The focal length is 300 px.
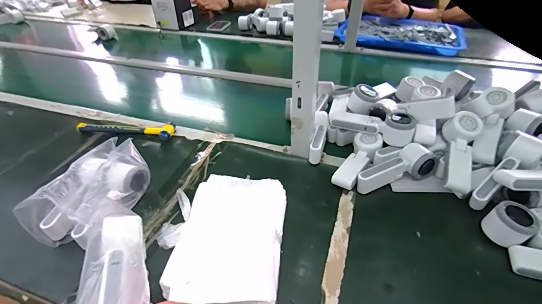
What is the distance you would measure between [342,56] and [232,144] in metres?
0.724

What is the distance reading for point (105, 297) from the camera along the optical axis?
273 millimetres

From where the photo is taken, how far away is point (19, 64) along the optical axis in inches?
57.24

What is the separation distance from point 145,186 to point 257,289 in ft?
1.040

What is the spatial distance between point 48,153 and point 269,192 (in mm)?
556

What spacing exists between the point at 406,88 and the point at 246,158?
41.7 centimetres

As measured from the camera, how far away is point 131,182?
54.6 cm

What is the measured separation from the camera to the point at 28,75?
1.505 m

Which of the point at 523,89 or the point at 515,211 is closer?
the point at 515,211

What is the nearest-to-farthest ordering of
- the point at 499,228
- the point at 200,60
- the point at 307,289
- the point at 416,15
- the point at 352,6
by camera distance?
the point at 307,289
the point at 499,228
the point at 352,6
the point at 416,15
the point at 200,60

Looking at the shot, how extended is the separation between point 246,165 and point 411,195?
32.7cm

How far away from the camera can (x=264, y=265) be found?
424 millimetres

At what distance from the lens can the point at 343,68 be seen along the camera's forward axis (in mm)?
1190

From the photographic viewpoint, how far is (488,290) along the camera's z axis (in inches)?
16.55

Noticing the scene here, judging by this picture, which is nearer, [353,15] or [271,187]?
[271,187]

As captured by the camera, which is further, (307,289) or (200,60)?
(200,60)

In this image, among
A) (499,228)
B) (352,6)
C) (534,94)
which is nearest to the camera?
(499,228)

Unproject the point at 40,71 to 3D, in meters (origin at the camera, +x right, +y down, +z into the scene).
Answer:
(-1.185, -0.417, 1.517)

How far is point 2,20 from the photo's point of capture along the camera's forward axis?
1.522 m

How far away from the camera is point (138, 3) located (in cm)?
180.1

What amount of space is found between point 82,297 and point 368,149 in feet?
1.716

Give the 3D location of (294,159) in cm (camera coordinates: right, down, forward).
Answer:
(4.9, 1.5, 63.1)

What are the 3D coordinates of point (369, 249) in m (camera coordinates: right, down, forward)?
(0.159, 0.157, 0.476)
